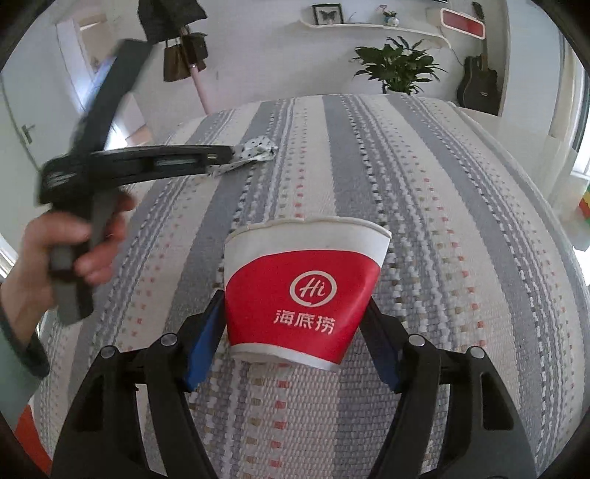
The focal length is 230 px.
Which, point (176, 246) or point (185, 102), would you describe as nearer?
point (176, 246)

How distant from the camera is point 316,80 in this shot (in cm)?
126.0

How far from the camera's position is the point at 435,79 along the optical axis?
3.597ft

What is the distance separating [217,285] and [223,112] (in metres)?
0.405

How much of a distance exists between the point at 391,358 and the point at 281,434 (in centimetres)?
7.9

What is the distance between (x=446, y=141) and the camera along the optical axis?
236 millimetres

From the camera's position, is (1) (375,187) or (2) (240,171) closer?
(1) (375,187)

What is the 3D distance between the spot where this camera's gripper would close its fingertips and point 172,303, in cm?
10.1

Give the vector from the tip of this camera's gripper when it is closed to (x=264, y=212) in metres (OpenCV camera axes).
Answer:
(-0.027, -0.061, 0.069)

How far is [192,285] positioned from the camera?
16.2 cm

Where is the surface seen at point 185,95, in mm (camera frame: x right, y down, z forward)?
(-823, -1088, 1319)

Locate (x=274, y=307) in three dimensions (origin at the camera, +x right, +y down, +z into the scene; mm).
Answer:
(-8, 29, 93)

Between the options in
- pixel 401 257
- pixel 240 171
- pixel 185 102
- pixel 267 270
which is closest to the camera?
pixel 267 270

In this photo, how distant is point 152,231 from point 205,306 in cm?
12.6

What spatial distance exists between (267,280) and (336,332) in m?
0.038

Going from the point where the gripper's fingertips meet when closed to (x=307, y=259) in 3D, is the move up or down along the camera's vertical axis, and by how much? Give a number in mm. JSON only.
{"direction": "up", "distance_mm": 28}

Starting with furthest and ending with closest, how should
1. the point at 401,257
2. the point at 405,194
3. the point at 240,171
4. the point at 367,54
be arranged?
1. the point at 367,54
2. the point at 240,171
3. the point at 405,194
4. the point at 401,257

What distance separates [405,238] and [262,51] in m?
1.581

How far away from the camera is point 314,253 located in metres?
0.105

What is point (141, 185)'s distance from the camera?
0.953ft

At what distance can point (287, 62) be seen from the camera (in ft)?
3.831

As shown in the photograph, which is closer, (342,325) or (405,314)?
(342,325)

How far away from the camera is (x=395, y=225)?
0.545 ft

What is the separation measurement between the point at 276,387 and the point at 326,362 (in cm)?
4.7

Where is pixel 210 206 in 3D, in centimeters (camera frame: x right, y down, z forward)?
(-8.6, -3.3, 21.8)

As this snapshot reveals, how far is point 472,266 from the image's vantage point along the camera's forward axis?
0.427 ft

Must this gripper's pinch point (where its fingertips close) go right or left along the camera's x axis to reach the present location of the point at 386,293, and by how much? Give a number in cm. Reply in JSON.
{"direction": "right", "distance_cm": 5.8}
